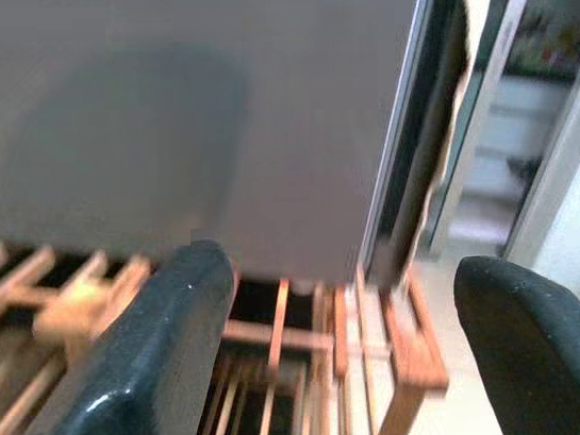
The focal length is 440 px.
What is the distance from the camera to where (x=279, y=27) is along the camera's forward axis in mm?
293

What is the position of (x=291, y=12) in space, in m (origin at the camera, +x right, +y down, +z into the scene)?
(0.001, -0.134, 0.288)

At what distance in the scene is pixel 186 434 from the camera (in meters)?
0.073

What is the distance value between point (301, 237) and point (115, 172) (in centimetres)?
16.1

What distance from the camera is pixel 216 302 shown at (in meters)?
0.087

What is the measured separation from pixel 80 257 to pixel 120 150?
4.75 inches

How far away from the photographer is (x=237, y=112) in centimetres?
32.3

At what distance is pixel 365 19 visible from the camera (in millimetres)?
283

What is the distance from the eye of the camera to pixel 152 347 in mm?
61

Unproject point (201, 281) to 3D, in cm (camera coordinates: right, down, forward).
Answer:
(-1.6, 1.2, 7.8)

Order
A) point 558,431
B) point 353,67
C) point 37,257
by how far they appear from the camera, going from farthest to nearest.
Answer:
point 37,257 > point 353,67 > point 558,431

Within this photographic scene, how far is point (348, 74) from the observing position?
0.982 ft

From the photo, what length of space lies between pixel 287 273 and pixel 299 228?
50mm

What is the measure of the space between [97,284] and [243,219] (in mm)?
123

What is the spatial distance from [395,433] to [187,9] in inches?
14.07

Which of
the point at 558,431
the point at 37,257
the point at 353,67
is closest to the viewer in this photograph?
the point at 558,431

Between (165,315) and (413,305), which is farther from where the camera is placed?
(413,305)

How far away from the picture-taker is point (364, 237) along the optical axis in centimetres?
35.6

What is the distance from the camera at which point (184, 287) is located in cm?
7.4

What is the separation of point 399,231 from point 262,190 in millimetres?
116

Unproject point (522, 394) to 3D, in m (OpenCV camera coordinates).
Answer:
(0.039, 0.030, 0.070)

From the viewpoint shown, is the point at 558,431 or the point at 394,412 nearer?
the point at 558,431
